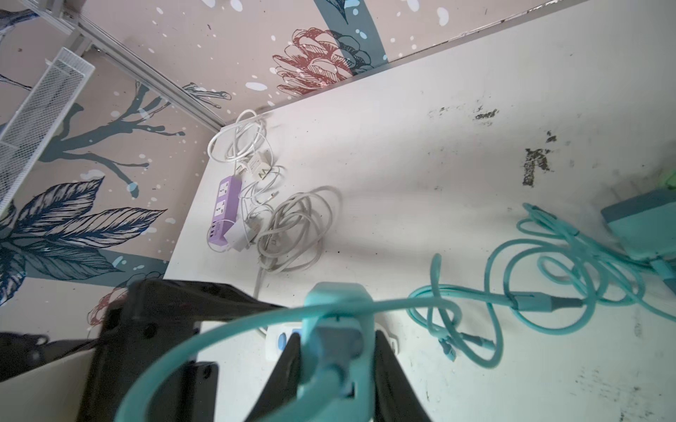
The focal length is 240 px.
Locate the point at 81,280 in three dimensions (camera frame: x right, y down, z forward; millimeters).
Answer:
(-638, 170, 589)

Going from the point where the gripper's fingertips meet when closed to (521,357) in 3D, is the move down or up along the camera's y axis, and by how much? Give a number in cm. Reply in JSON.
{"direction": "down", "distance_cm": 8.5}

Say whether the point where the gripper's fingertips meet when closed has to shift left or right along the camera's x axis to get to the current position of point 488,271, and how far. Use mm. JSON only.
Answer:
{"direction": "right", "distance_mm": 170}

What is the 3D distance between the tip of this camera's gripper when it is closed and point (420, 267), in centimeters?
23.8

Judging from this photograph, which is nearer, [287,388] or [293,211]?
[287,388]

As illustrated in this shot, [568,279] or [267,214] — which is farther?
[267,214]

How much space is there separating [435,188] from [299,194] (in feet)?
0.844

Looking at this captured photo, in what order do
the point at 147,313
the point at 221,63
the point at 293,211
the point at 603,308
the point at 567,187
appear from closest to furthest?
the point at 147,313, the point at 603,308, the point at 567,187, the point at 293,211, the point at 221,63

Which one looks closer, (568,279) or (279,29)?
(568,279)

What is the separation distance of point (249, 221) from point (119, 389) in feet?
1.381

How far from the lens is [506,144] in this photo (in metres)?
0.299

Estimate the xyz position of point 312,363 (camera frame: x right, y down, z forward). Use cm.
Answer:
(-0.7, 4.5, 7.3)

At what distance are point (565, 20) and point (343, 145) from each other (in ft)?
1.129

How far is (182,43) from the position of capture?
581 millimetres

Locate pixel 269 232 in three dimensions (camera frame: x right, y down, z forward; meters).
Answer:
(-0.121, 0.043, 0.428)

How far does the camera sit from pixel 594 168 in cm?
24.4

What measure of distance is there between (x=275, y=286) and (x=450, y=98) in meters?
0.414

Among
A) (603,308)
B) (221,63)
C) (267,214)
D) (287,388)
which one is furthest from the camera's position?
(221,63)

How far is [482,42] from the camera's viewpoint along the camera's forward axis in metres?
0.368

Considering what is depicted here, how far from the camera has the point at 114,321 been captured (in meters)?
0.138

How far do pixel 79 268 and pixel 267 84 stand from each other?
643 mm

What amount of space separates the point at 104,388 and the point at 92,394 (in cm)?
1.1

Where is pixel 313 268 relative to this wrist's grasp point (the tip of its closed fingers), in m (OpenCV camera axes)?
(-0.037, 0.045, 0.302)

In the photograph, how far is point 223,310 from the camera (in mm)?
133

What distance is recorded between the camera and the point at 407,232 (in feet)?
1.083

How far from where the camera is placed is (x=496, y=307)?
0.250 metres

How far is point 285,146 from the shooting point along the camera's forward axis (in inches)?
22.16
